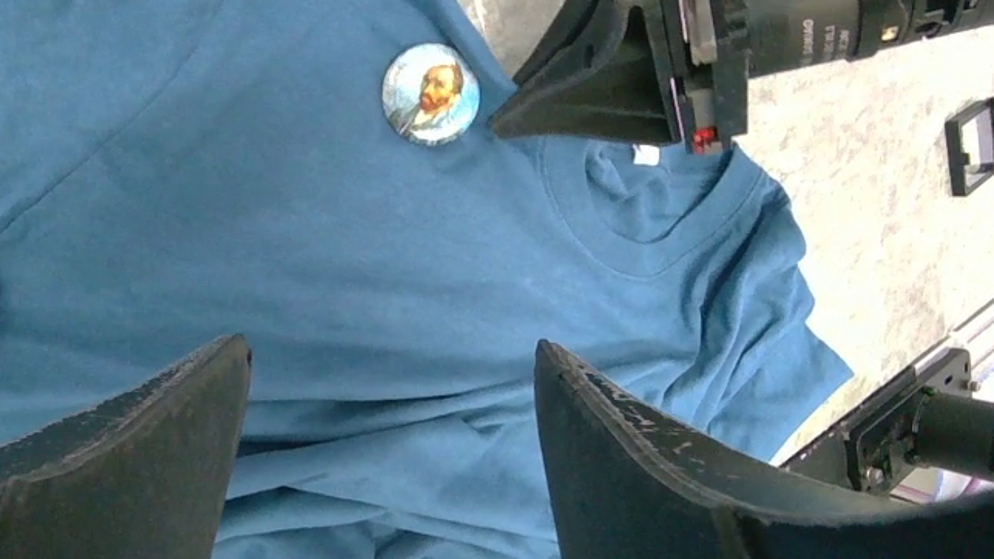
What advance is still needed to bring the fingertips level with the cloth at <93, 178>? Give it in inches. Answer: 3.6 inches
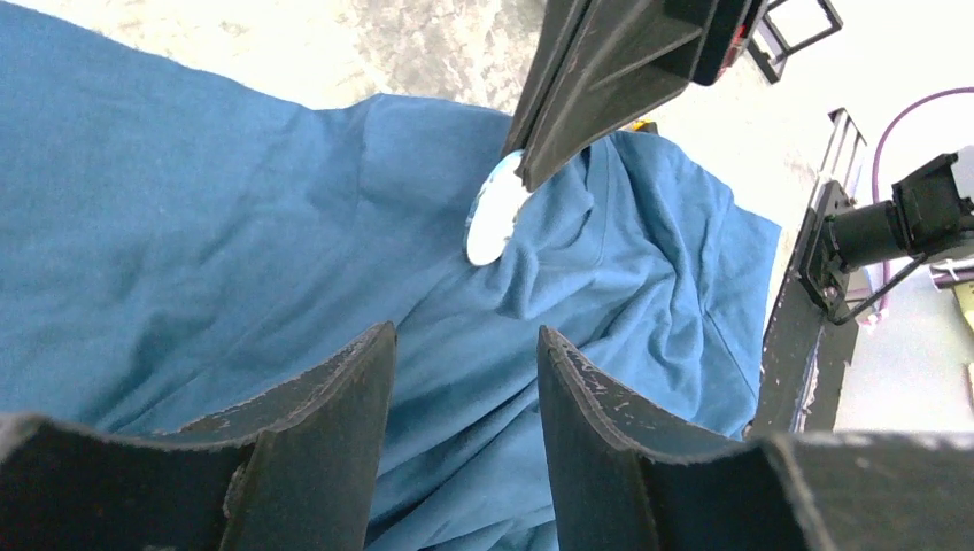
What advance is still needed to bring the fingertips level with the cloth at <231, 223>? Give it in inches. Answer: 2.8 inches
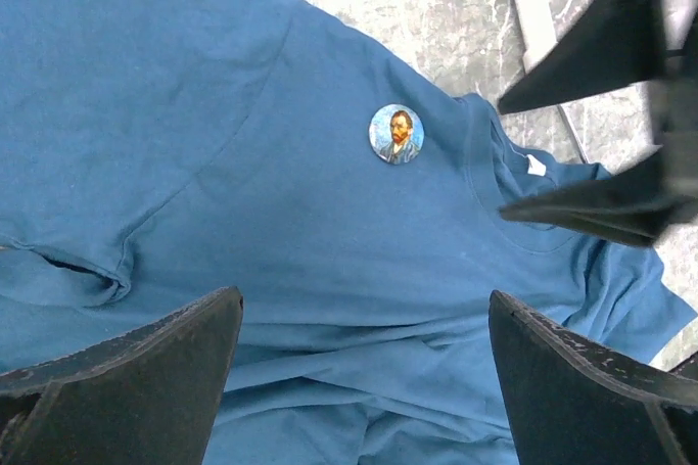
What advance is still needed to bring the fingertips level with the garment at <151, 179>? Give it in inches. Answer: 4.4 inches
